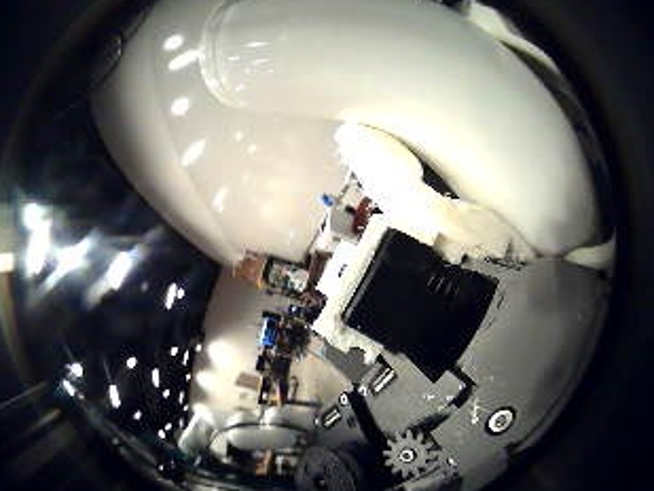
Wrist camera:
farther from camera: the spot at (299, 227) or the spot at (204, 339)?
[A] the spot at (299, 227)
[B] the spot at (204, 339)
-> B
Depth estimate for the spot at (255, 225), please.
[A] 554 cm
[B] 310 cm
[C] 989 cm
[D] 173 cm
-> D
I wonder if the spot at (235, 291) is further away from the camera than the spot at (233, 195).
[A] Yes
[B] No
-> A
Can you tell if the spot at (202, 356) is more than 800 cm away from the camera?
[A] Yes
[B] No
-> B
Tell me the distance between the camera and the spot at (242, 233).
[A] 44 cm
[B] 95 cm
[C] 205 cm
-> C
